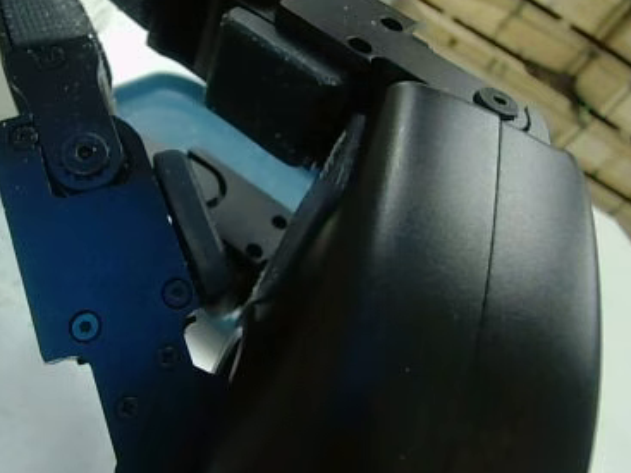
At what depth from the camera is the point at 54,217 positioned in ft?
0.228

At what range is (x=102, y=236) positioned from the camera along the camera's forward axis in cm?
7.0

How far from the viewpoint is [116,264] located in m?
0.070

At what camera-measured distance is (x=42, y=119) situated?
2.76 inches

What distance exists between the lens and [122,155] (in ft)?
0.239
